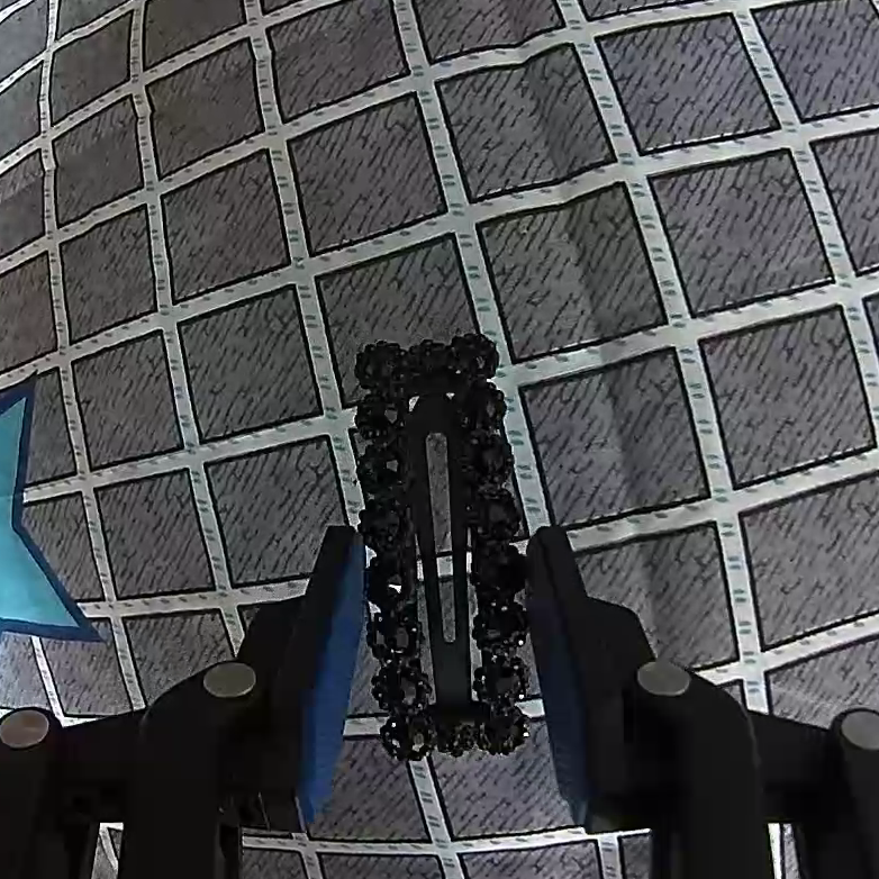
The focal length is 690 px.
The estimated width of the black beaded hair clip is 0.025 m.
